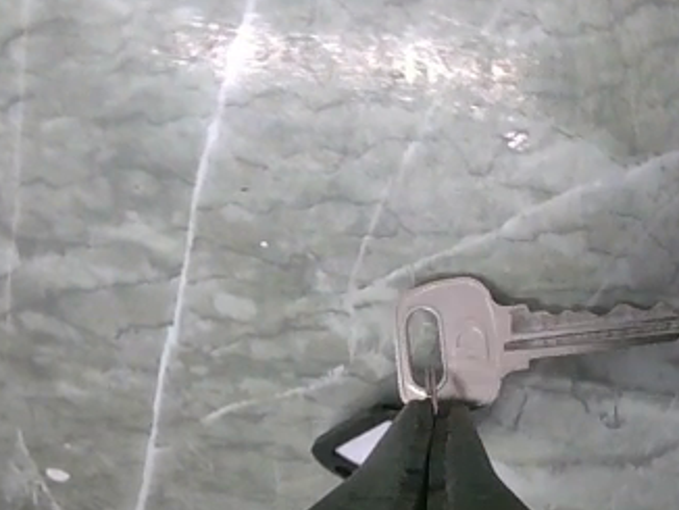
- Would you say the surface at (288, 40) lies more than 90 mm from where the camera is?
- yep
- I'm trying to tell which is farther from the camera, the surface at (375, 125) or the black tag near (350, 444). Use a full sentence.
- Between the surface at (375, 125) and the black tag near (350, 444), the greater distance from the camera belongs to the black tag near (350, 444).
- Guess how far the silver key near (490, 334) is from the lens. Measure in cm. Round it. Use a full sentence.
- From the viewpoint of this photo, the silver key near (490, 334) is 15 cm away.
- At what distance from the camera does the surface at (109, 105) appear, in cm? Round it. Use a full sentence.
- Relative to the camera, the surface at (109, 105) sits at a depth of 16 cm.
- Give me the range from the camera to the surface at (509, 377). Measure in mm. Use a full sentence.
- The distance from the camera to the surface at (509, 377) is 159 mm.
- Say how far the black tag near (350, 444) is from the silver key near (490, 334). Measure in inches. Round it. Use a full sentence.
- The silver key near (490, 334) lies at a distance from the black tag near (350, 444) of about 2 in.
